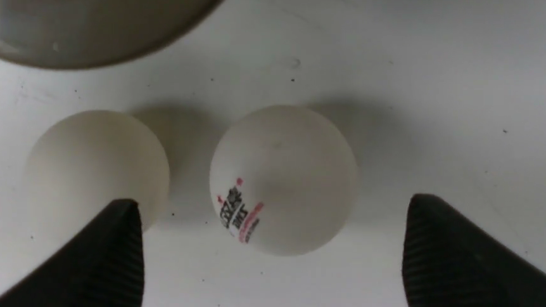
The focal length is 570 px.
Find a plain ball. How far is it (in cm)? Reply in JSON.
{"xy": [283, 172], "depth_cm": 13.9}
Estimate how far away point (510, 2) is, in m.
0.165
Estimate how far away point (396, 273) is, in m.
0.177
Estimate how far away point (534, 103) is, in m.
0.166
